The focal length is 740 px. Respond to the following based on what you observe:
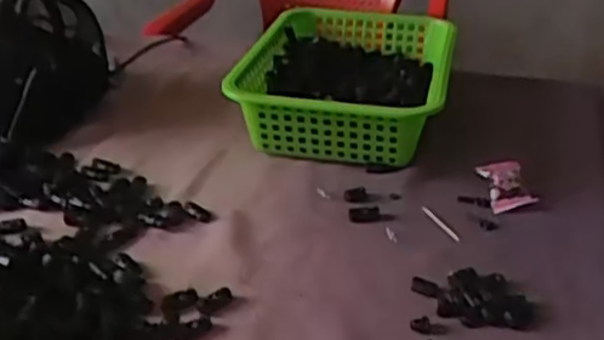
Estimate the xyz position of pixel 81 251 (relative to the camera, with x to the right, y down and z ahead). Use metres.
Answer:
(-0.178, 0.066, 0.604)

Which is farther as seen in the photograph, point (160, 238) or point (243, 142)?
point (243, 142)

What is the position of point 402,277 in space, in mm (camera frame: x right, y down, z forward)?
(81, 87, 589)

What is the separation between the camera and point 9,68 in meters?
0.90

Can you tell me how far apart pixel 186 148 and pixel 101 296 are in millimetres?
249

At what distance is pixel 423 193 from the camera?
70.6cm

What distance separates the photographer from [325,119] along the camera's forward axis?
0.72m

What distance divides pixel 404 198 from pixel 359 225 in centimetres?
5.9

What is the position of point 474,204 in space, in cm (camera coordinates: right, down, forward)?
(16.6, 3.3, 69.8)

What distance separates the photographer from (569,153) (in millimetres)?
953

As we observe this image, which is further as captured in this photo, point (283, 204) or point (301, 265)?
point (283, 204)

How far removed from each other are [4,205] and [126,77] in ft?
0.96

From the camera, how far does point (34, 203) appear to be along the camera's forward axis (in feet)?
2.23

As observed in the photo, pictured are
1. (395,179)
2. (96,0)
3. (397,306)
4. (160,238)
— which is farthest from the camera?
(96,0)

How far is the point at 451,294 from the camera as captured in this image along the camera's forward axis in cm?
56.6

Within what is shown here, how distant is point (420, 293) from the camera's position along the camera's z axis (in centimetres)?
57.4

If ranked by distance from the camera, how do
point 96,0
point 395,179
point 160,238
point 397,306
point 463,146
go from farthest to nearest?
point 96,0, point 463,146, point 395,179, point 160,238, point 397,306

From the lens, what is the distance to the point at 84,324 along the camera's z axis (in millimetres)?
519

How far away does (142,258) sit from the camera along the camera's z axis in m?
0.61

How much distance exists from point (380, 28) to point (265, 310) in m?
0.52

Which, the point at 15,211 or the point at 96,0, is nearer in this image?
the point at 15,211

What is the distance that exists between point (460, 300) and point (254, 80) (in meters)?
0.34

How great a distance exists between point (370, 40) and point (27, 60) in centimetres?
42.5
